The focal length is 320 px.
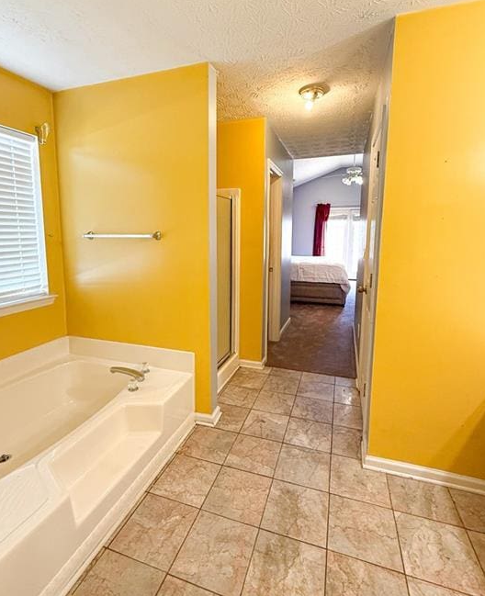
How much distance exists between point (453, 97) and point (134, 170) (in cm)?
180

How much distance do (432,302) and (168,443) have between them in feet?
5.44

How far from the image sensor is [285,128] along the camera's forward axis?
10.2ft

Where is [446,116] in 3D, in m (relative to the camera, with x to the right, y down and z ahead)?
(0.94, -0.83, 1.52)

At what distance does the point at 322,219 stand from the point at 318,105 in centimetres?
597

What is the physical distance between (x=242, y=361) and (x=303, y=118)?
2295 mm

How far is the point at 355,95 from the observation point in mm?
2392

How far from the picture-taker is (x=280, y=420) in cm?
232

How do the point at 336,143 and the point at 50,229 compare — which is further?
the point at 336,143

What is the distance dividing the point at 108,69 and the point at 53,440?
2.33 metres

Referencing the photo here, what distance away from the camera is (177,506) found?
155 cm

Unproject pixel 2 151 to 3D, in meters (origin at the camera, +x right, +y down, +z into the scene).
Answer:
(-1.50, -0.91, 2.02)

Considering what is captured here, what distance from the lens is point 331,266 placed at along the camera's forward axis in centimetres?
585

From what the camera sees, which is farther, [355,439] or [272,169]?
[272,169]

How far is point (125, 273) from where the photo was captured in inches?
90.5

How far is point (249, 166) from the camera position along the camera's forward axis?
294 cm

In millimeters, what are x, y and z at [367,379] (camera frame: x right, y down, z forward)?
(742, 485, 1927)

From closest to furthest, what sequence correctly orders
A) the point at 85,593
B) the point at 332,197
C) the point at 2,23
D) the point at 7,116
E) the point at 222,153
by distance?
the point at 85,593
the point at 2,23
the point at 7,116
the point at 222,153
the point at 332,197

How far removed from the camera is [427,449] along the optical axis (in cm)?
173

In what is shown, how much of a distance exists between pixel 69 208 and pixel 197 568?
7.63 feet

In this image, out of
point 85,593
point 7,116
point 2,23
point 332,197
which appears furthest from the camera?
point 332,197

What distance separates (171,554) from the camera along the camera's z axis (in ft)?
4.31
